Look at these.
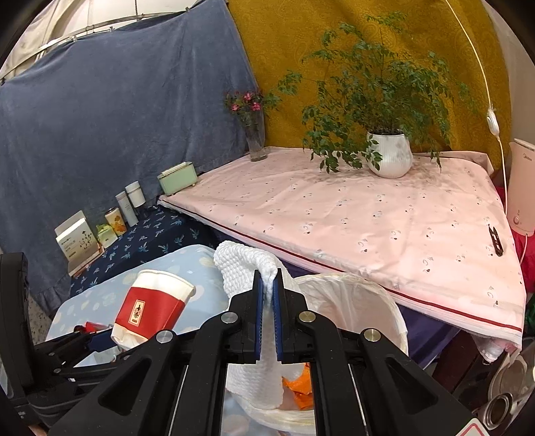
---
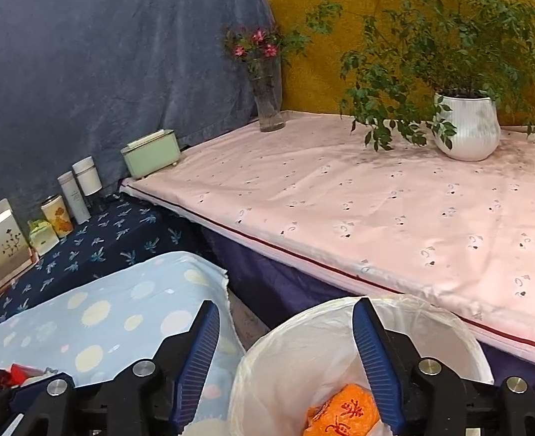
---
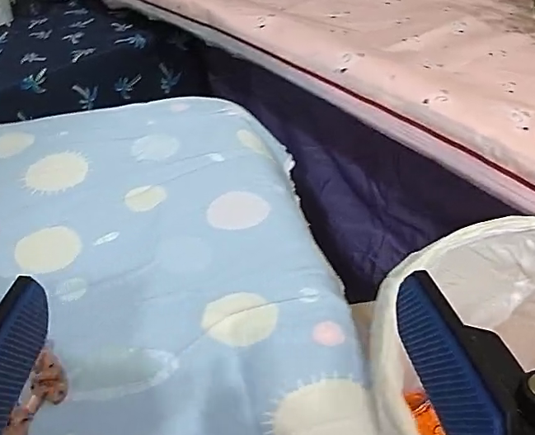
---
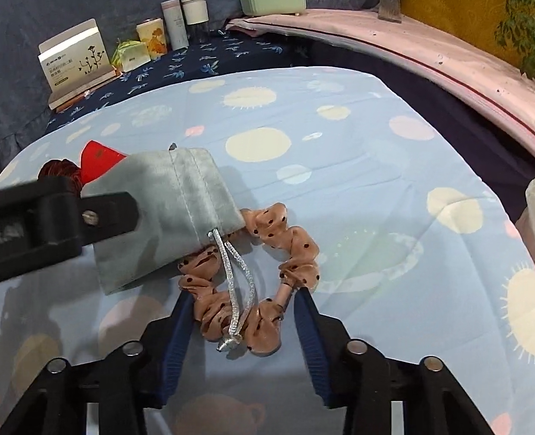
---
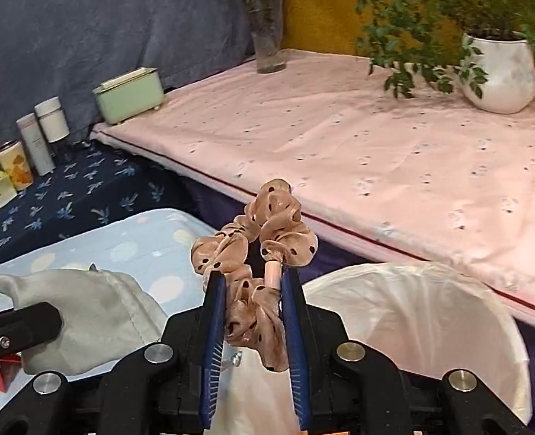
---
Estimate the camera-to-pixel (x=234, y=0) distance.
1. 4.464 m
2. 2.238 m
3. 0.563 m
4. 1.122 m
4
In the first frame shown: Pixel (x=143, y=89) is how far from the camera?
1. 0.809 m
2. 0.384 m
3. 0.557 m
1
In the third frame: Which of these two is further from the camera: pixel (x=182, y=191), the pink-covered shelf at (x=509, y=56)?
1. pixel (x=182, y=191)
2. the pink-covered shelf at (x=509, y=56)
2
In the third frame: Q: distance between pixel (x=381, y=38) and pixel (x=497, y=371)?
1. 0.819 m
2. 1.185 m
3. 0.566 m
3
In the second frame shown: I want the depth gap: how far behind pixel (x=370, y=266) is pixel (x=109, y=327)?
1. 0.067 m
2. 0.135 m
1
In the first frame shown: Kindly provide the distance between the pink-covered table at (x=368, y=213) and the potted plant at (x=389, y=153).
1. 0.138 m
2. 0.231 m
2
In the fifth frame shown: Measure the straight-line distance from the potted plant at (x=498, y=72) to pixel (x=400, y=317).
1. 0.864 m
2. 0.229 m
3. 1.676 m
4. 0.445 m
4
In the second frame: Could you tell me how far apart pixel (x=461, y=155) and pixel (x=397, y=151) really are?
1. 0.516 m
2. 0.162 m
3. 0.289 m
2
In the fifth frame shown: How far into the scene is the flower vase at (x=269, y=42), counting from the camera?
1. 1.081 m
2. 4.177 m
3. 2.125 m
1
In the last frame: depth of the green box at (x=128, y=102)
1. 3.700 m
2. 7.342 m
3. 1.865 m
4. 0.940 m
4
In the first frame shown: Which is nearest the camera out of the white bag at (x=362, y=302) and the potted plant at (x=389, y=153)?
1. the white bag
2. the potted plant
1
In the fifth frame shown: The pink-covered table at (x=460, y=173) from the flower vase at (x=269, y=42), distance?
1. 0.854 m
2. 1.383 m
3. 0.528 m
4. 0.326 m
1
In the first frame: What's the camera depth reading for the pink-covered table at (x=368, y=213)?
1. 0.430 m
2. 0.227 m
1
